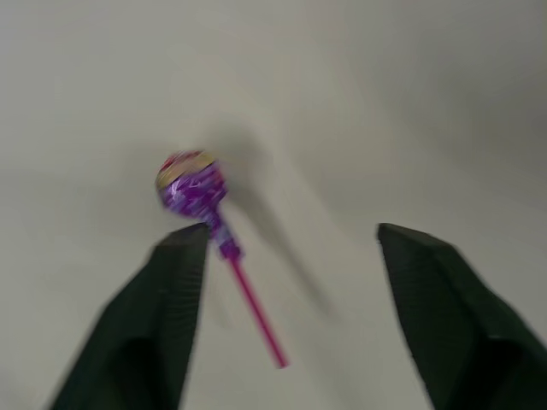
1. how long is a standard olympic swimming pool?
an olympic pool is 50 metres long.
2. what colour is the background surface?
it's a pale greyish white.
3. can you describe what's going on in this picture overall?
a wrapped lollipop with a purple, red and gold wrapper lies on a plain pale surface. two dark gripper fingers reach in from the bottom of the view, and soft shadows fall across the surface.
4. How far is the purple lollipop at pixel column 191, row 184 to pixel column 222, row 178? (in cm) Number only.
1.4
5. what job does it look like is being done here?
probably picking up the lollipop
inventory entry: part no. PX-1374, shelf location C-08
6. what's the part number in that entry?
PX-1374
